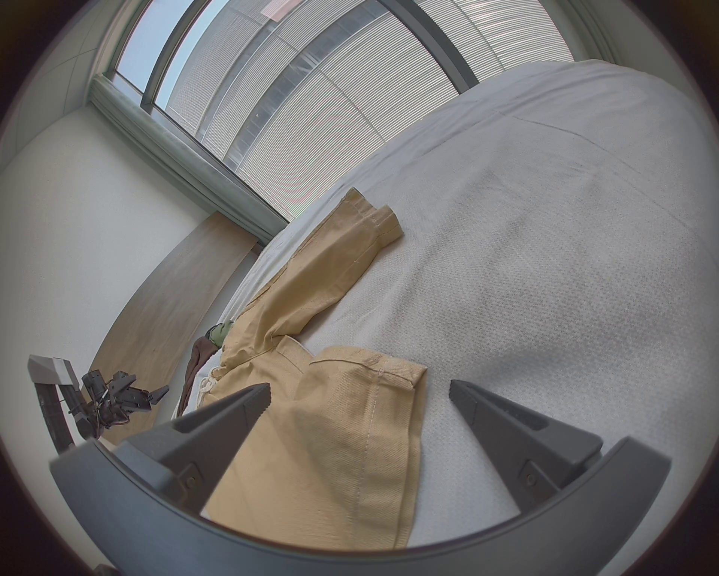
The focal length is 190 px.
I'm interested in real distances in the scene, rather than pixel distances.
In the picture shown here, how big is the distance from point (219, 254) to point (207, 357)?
943 mm

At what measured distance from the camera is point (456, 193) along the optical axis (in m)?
0.164

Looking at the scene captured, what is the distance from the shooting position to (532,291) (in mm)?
72

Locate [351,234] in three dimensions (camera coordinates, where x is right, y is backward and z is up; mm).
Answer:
(-8, -188, 53)

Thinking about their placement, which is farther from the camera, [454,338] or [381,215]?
[381,215]

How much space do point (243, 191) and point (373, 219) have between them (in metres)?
1.347

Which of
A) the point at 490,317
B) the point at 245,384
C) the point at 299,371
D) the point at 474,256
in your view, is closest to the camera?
the point at 490,317

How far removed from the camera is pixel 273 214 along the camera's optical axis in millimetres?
1226

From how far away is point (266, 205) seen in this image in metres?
1.216

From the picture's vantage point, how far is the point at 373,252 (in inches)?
7.28

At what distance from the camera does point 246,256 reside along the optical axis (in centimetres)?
128.7

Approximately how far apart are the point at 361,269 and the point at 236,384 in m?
0.257

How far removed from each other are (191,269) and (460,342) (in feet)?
4.464

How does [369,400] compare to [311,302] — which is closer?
[369,400]

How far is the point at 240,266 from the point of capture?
122.3 cm

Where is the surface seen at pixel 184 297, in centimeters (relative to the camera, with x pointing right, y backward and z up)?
(-97.5, -84.7, -4.8)

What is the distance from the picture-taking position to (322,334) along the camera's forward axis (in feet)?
0.580

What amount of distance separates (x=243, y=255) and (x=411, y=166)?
1.300 meters

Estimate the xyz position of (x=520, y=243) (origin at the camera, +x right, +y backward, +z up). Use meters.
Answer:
(0.093, -0.090, 0.026)

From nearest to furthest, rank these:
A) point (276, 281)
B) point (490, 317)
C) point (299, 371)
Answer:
point (490, 317), point (299, 371), point (276, 281)

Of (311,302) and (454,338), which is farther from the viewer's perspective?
(311,302)

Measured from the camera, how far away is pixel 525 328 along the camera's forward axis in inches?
2.62

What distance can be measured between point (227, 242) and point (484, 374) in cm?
151.4
